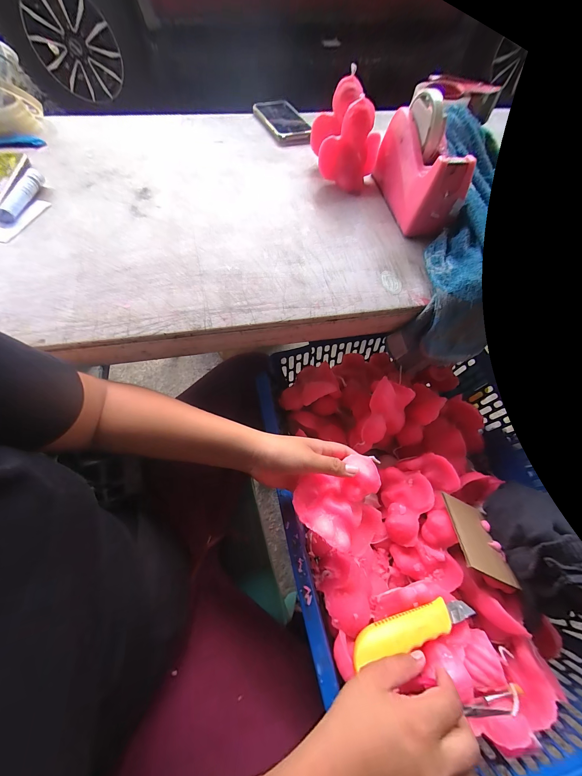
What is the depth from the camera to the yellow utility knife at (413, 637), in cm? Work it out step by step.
Edge pixels: (352, 657), (474, 610)
Real span across the line of sight ≈ 14.6 cm
Apparent span = √((474 − 352)² + (657 − 610)²) = 131 px
Focal length ≈ 270 px
Distance = focal length × real span ÷ apparent span = 270 × 14.6 ÷ 131 = 30.1 cm
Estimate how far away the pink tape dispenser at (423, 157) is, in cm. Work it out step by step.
Edge pixels: (455, 76), (404, 236)
Real span across the line of sight ≈ 24.9 cm
Apparent span = √((455 − 404)² + (236 − 76)²) = 168 px
Distance = focal length × real span ÷ apparent span = 270 × 24.9 ÷ 168 = 40.0 cm
